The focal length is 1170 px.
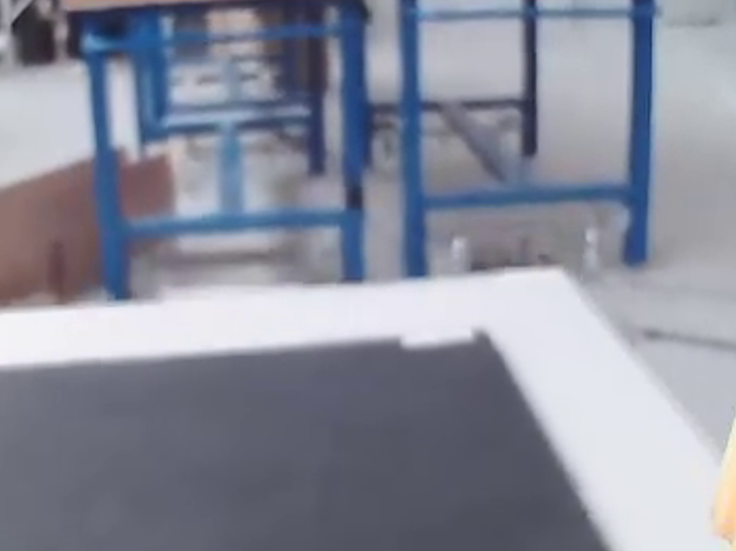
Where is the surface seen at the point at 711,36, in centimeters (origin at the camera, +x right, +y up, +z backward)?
(245.5, 166.5, -770.3)

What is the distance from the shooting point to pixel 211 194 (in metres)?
3.970

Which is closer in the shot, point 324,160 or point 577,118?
point 324,160

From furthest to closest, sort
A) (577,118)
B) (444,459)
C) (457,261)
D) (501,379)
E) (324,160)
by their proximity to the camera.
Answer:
(577,118) > (324,160) > (457,261) > (501,379) > (444,459)

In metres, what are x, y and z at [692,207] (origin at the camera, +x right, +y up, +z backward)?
(1.179, 0.241, -4.032)

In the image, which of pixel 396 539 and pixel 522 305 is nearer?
pixel 396 539

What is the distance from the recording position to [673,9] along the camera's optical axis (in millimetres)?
7948

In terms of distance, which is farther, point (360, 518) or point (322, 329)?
point (322, 329)

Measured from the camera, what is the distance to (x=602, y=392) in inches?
36.37

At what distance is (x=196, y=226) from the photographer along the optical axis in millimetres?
3239

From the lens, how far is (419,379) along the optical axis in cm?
95.7

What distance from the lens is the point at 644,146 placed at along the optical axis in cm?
326.2

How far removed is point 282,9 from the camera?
3.092 metres

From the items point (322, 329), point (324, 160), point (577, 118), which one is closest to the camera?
point (322, 329)

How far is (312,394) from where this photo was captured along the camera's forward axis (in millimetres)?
935

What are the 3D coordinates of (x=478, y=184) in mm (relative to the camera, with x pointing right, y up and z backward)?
(373, 307, -3899)

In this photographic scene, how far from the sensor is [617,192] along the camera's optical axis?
336.6 cm

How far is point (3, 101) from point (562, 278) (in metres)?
5.443

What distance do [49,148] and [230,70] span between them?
2.901 feet

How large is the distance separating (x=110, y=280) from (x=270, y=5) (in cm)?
88.5

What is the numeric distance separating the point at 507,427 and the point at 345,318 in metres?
0.275

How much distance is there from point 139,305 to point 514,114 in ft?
12.028

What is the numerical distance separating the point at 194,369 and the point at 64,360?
12.4 cm
